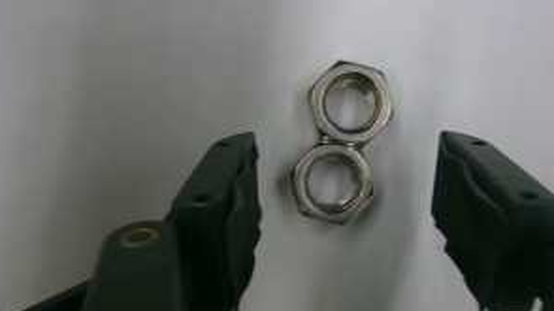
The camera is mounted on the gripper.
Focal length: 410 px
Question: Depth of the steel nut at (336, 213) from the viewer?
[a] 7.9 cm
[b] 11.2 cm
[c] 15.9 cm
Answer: [b] 11.2 cm

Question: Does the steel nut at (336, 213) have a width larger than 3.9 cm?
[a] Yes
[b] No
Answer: [b] No

